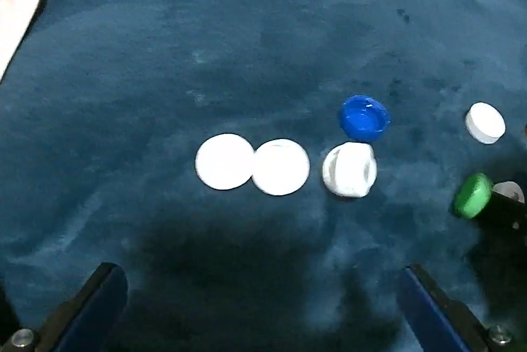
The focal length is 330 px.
If I'm looking through this camera, how far away is the blue cap at (363, 117)?
a) 54 cm b) 20 cm c) 89 cm d) 33 cm
b
What distance separates the white cap at (283, 168) from the blue cap at (363, 117)?
a) 6 cm b) 4 cm
a
Could a parallel gripper set to 7 cm close around the white cap at (283, 168)?
a) No b) Yes
b
